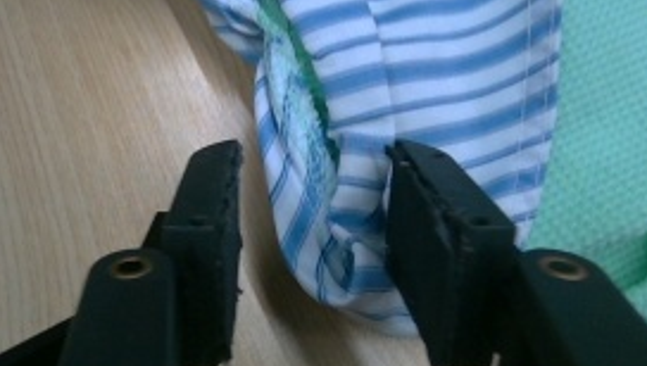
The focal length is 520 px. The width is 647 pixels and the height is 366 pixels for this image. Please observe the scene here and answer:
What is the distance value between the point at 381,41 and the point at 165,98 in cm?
5.7

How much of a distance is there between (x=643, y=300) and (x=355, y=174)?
83 millimetres

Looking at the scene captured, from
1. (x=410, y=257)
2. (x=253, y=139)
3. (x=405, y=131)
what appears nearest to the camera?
(x=410, y=257)

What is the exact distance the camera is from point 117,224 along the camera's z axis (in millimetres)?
118

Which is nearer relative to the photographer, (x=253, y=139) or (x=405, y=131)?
(x=405, y=131)

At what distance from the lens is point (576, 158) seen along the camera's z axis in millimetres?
127

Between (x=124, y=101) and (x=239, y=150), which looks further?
(x=124, y=101)

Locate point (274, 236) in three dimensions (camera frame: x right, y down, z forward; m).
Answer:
(-0.012, 0.013, 0.126)

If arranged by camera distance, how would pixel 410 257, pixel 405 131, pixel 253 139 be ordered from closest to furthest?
pixel 410 257 < pixel 405 131 < pixel 253 139

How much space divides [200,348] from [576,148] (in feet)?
0.33

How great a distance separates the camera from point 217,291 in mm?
69

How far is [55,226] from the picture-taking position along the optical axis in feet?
0.38

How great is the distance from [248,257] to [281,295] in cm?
1.2

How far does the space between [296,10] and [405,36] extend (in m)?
0.03

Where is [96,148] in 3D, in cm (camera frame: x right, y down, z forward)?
(-5.6, -0.8, 12.3)

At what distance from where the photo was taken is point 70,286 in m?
0.11

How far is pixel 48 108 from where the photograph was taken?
123 millimetres

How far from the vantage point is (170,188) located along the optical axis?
12.4cm

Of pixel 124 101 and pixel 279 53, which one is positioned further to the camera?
pixel 124 101

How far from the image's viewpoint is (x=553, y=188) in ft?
0.37

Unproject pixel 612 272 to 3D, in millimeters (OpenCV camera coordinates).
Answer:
(68, 21, 131)

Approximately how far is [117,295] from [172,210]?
1.6 centimetres

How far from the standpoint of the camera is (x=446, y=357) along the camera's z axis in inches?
2.95
